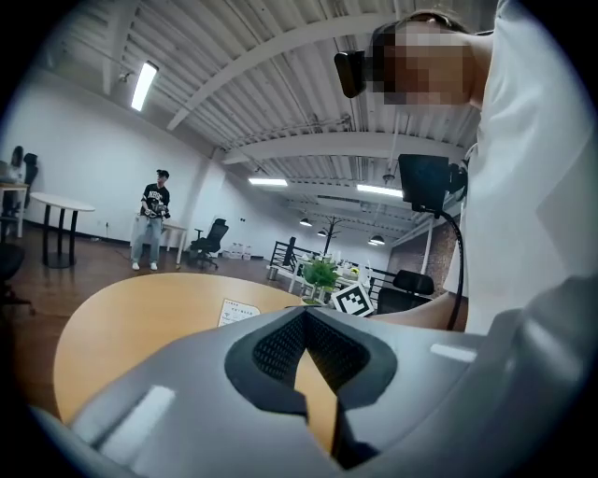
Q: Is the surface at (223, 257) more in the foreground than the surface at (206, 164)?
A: no
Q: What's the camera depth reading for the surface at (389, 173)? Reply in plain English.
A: The estimated depth of the surface at (389, 173) from the camera is 2.04 metres.
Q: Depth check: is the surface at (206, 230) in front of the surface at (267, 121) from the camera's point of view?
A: no
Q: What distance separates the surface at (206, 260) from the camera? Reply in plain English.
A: The depth of the surface at (206, 260) is 2.91 metres.
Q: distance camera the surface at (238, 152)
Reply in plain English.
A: The camera sees the surface at (238, 152) at a depth of 3.10 metres.
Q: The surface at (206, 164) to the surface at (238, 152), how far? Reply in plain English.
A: In the real scene, the surface at (206, 164) and the surface at (238, 152) are separated by 1.04 metres, point to point.
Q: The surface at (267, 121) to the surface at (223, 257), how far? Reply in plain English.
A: The distance separating the surface at (267, 121) and the surface at (223, 257) is roughly 3.96 metres.
